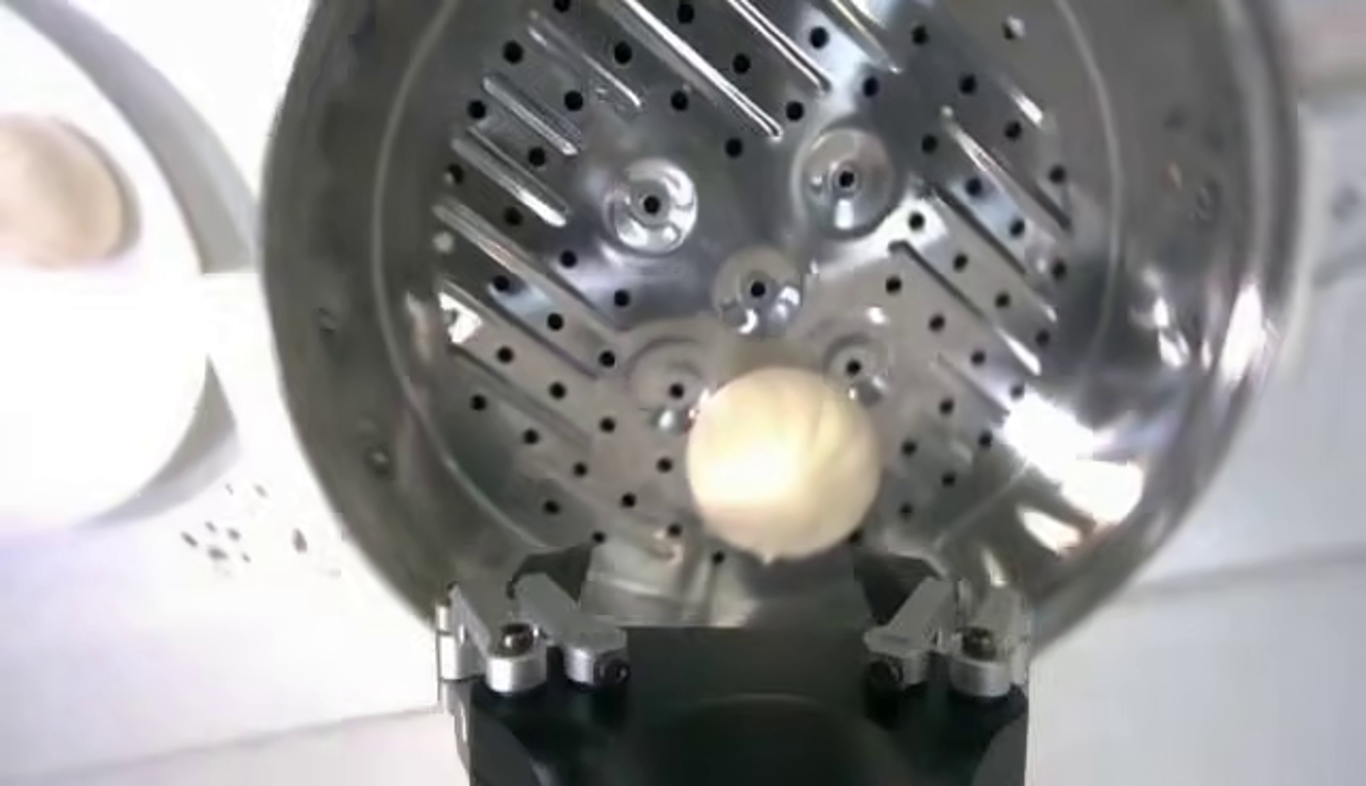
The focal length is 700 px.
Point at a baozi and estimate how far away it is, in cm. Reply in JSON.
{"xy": [782, 462], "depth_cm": 24.9}
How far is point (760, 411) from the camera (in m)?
0.26
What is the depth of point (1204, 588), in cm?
50.0
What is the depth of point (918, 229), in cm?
26.4
